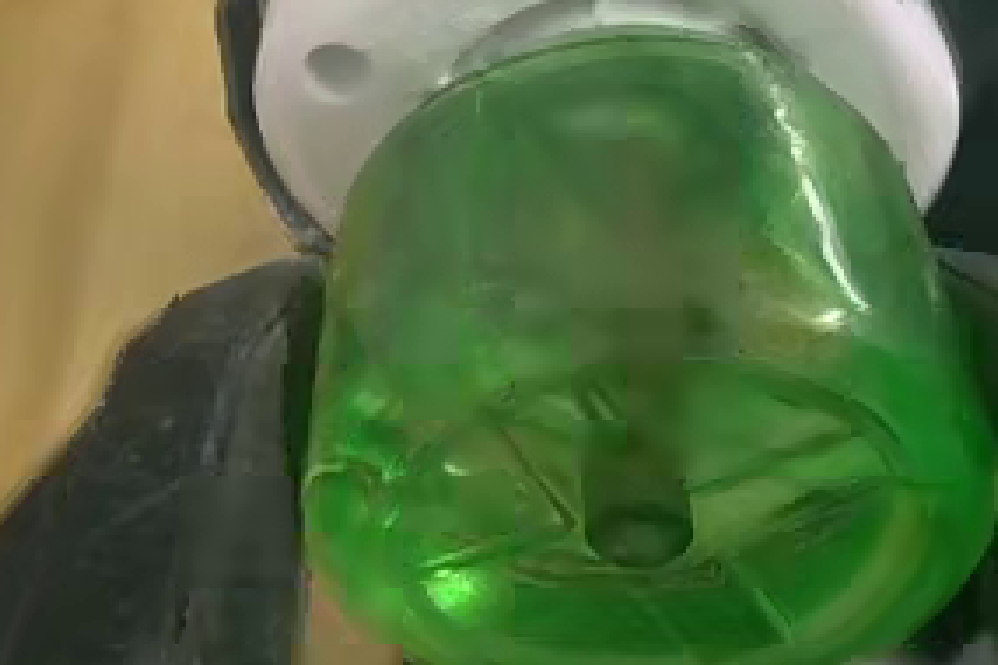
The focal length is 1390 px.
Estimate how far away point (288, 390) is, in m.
0.085
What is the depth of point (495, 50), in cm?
10.5
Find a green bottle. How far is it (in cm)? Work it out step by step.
Location: (639, 372)
Edge pixels: (320, 358), (968, 358)
Size in pixels = 968 - 320 = 648 px
Physical size ≈ 4.0 cm
Distance = focal length × physical size / size in pixels = 1390 × 4.0 / 648 = 8.6 cm
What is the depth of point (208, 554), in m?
0.066
